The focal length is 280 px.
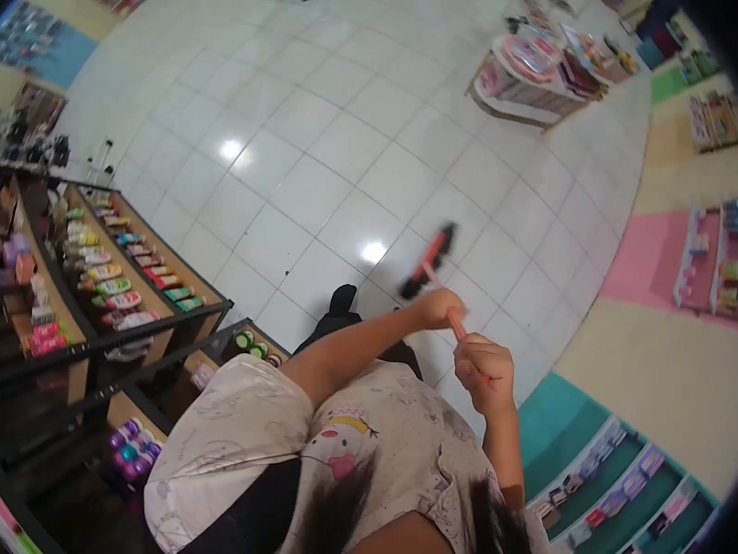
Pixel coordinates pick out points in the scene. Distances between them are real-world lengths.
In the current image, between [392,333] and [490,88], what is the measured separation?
1279 mm

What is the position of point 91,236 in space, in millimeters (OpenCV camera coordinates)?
(-1215, -201, 790)

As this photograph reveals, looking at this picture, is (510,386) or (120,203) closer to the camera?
(510,386)

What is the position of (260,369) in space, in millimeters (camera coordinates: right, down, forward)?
(-97, 84, 234)

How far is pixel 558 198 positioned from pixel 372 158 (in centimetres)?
99.3

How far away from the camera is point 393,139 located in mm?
1232

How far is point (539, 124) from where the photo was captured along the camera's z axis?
1156mm

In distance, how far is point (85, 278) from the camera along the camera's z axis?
26.94 inches

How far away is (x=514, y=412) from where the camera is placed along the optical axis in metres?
0.292

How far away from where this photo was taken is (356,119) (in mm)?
1214

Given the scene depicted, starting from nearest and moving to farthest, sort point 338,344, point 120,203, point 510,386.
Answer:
point 510,386
point 338,344
point 120,203

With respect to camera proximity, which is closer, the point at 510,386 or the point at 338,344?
the point at 510,386

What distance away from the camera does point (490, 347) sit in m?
0.291

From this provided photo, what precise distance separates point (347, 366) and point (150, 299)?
1004mm

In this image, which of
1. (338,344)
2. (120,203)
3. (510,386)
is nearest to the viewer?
(510,386)

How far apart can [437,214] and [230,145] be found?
109.5 centimetres

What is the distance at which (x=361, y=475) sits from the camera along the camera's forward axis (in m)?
0.161

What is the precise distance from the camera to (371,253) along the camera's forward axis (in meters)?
1.255

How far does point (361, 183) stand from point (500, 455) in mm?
1180

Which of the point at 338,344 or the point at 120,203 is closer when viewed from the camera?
the point at 338,344

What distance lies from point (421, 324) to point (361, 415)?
0.282m

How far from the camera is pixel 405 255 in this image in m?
1.254

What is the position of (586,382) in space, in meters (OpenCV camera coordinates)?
(1.488, 0.675, 1.392)
